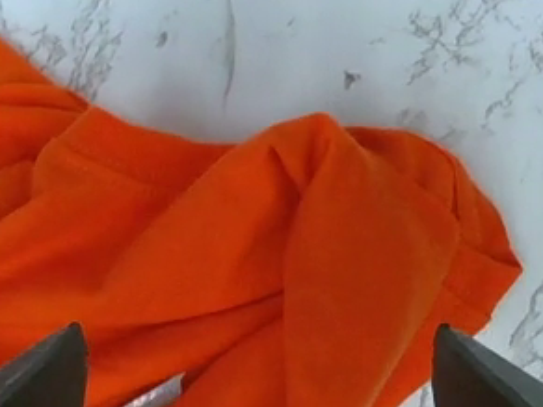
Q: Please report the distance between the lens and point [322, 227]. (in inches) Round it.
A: Roughly 10 in from the viewpoint.
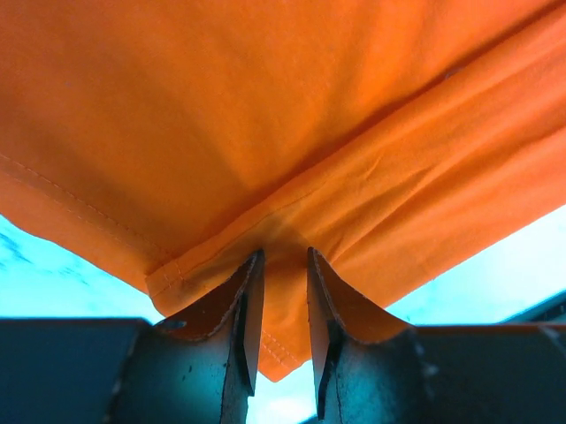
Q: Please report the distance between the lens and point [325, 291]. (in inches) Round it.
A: Roughly 4 in from the viewpoint.
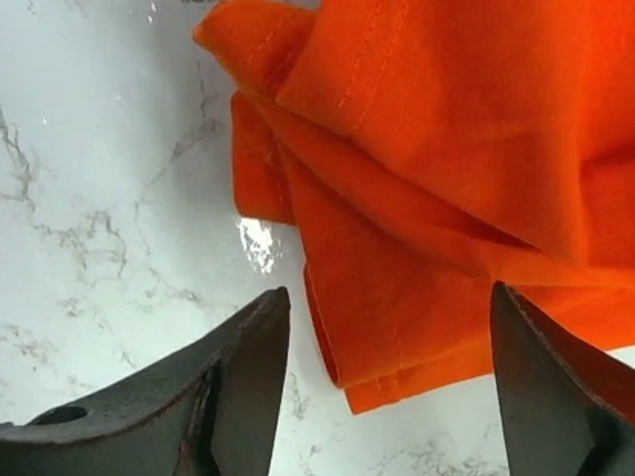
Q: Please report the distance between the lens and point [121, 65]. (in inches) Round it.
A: Roughly 6 in from the viewpoint.
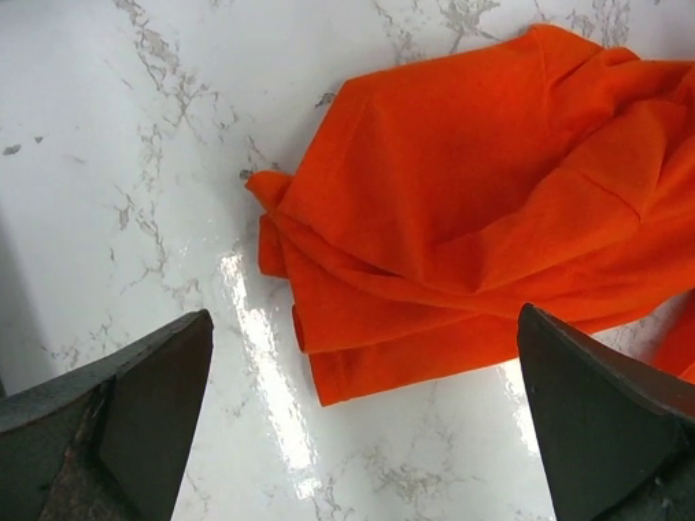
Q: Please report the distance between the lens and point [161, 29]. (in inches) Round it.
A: Roughly 12 in from the viewpoint.
